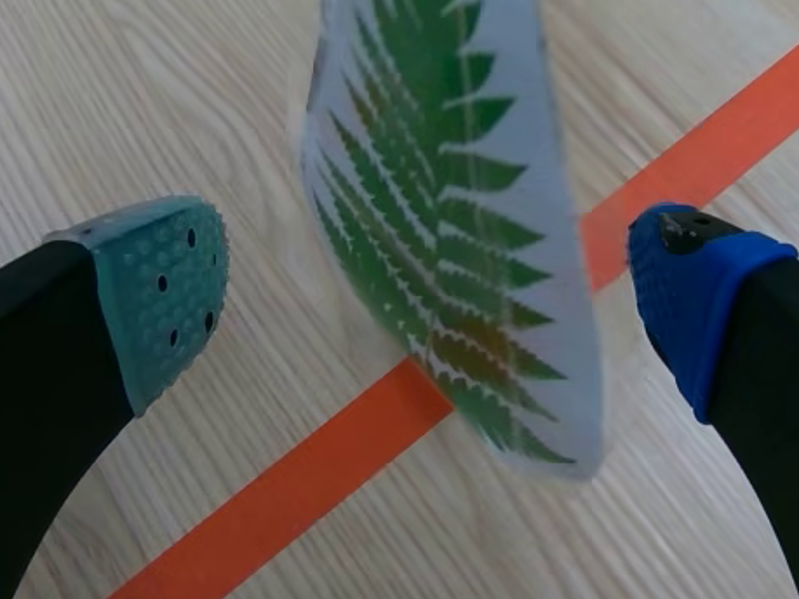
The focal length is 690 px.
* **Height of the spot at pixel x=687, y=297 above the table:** 90mm
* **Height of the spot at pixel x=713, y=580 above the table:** 0mm
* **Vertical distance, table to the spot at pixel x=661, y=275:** 84mm
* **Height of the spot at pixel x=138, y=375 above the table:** 100mm
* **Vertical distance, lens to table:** 198mm
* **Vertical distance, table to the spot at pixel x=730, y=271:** 101mm
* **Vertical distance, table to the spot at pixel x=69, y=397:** 114mm
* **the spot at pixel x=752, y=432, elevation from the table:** 92mm
